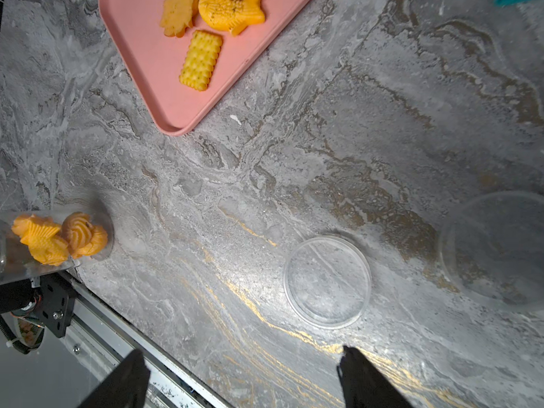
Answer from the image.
Tell the distance of the fingers tips to the pink tray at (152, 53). Reply in plain English. roughly 31 cm
